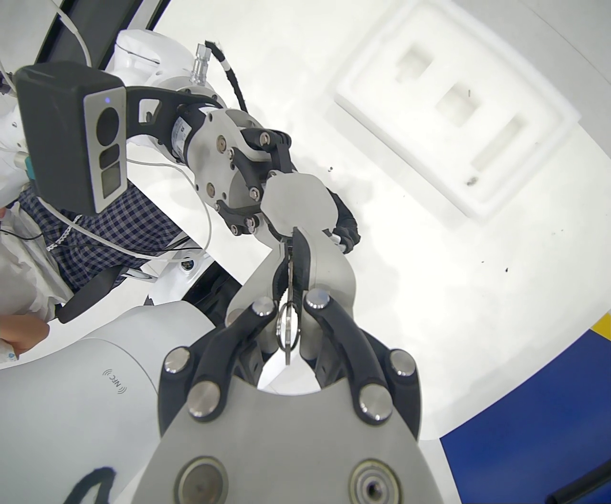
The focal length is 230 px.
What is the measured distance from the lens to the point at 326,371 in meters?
0.080

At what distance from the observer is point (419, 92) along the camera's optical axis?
0.338m

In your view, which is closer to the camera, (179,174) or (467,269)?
(467,269)

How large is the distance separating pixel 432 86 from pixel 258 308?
427mm

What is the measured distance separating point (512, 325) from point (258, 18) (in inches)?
28.49

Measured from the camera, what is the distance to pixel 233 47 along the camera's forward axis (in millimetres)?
406

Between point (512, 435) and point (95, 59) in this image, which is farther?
point (95, 59)

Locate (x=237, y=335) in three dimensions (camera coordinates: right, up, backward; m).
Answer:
(-0.020, -0.030, -0.073)

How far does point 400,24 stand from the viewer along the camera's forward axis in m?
0.321

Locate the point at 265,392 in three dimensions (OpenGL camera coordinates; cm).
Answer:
(-0.9, -4.1, -6.0)

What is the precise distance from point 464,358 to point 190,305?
57.2 cm

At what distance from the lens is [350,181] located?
405 millimetres

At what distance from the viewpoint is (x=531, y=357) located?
388 mm

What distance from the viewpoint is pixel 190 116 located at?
0.577ft

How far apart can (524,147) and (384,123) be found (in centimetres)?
21.5

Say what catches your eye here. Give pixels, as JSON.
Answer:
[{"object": "key", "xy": [290, 288]}]

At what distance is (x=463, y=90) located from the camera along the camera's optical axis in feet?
1.069

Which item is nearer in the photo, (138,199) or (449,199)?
(449,199)
